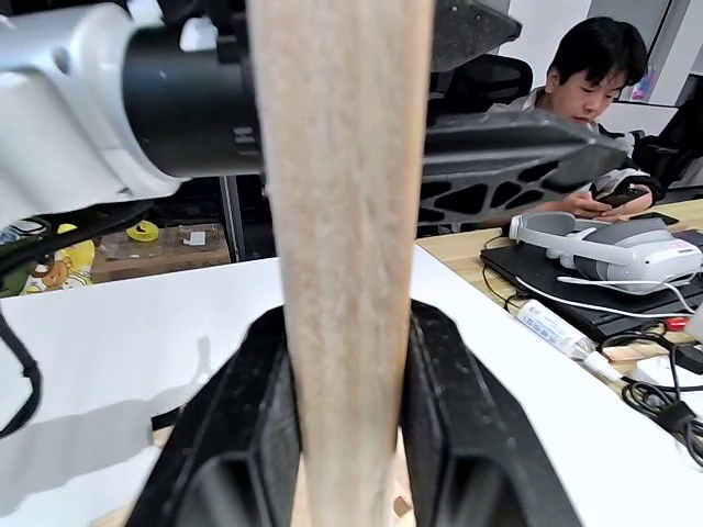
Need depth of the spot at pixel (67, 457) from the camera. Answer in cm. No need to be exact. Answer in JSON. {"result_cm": 29}
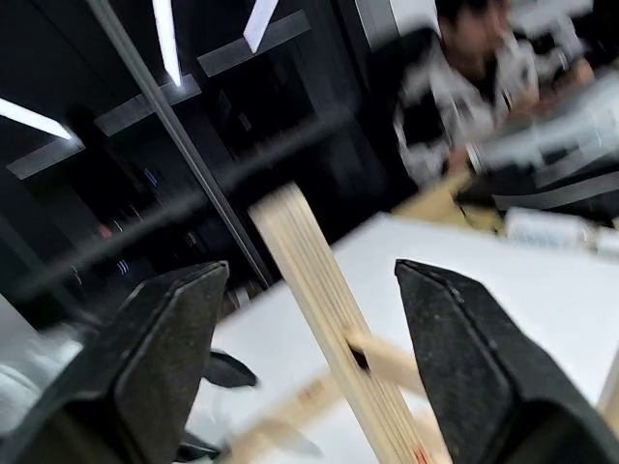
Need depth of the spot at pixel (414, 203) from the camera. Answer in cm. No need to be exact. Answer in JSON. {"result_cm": 74}
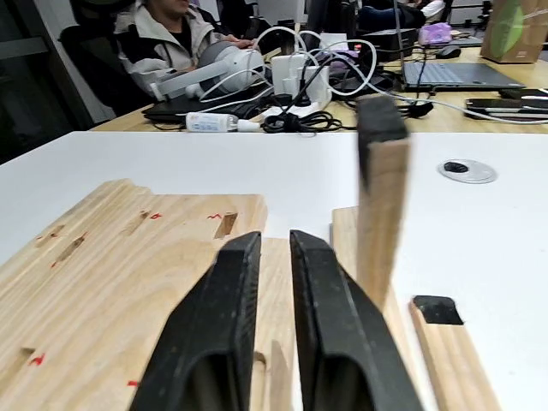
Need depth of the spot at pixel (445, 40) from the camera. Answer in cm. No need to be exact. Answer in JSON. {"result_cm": 120}
